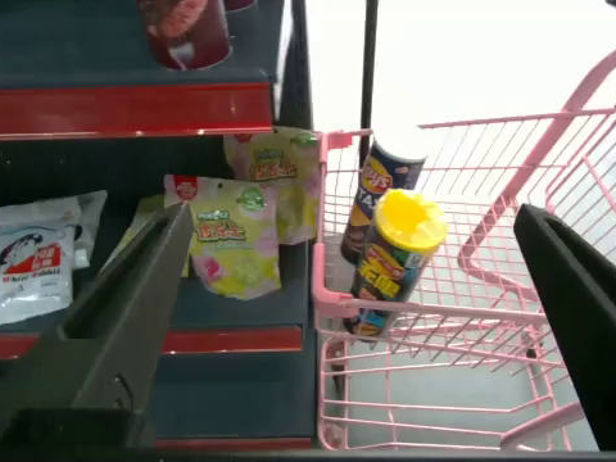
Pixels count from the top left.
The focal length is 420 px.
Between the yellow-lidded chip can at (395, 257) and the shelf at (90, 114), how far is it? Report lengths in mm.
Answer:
291 millimeters
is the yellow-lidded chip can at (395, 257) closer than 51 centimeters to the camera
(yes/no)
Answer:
yes
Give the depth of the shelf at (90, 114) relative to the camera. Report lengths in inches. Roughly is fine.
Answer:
14 inches
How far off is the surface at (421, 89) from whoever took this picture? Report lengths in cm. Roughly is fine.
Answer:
218 centimeters
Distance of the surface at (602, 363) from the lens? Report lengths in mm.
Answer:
81 millimeters
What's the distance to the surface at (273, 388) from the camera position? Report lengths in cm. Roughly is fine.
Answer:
99 centimeters
